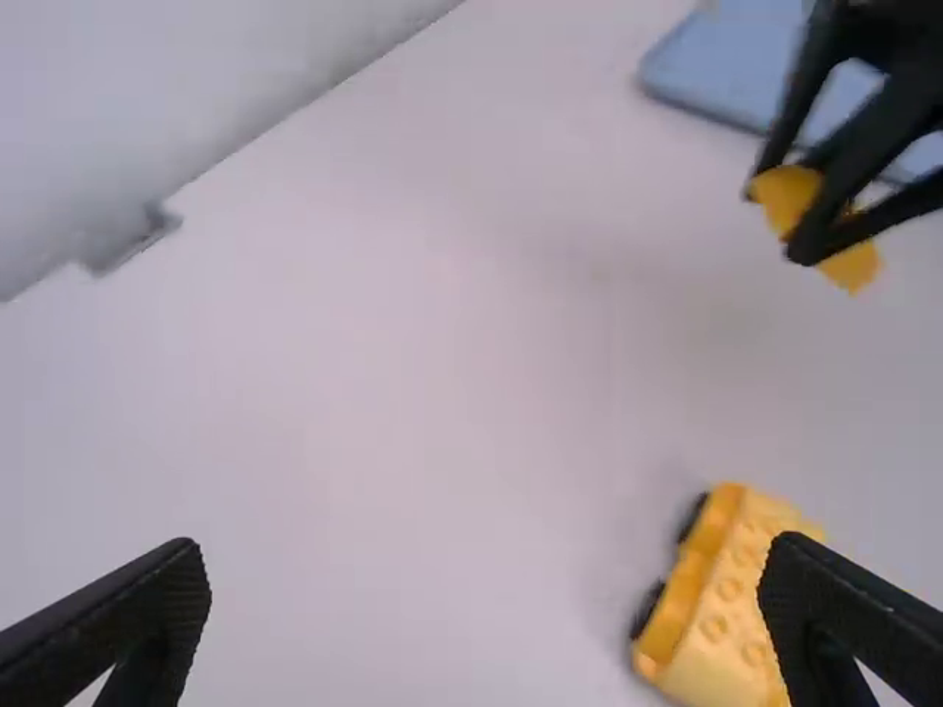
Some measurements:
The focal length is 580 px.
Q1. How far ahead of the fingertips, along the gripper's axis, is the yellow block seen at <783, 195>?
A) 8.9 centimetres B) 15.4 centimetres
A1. B)

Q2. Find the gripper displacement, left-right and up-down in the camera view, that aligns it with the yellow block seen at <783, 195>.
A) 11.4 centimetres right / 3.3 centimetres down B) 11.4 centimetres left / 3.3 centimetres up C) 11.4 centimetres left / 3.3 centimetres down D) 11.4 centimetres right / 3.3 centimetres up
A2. D)

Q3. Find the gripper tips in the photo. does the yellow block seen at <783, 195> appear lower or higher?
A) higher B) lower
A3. A)

